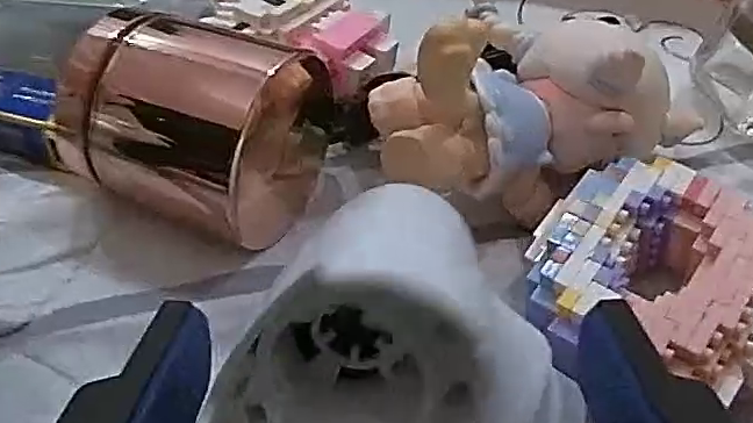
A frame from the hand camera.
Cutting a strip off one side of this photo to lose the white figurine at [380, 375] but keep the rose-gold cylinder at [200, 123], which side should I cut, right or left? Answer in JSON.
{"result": "right"}
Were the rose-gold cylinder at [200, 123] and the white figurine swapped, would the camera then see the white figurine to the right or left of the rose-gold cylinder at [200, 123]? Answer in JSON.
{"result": "left"}
